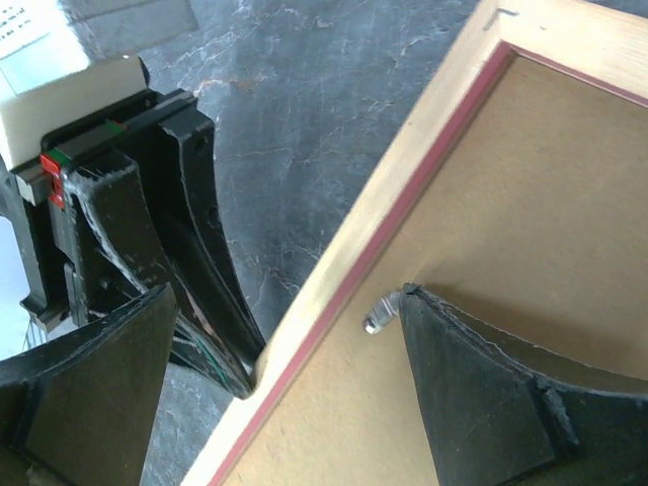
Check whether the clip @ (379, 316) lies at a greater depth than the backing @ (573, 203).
yes
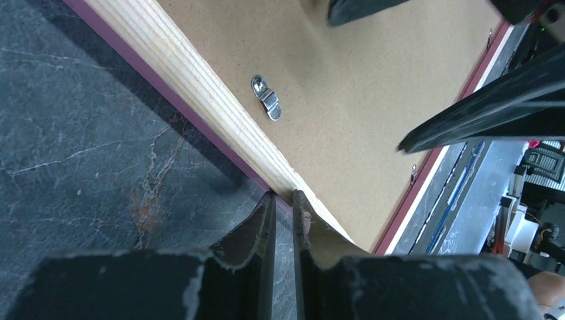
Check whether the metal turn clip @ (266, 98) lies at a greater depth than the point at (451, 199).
no
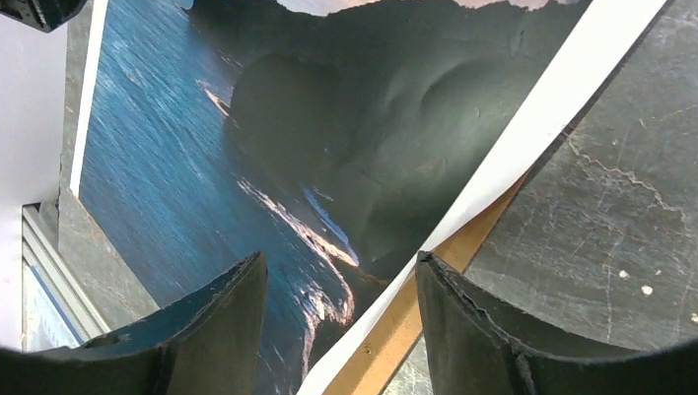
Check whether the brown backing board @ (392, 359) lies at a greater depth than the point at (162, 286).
no
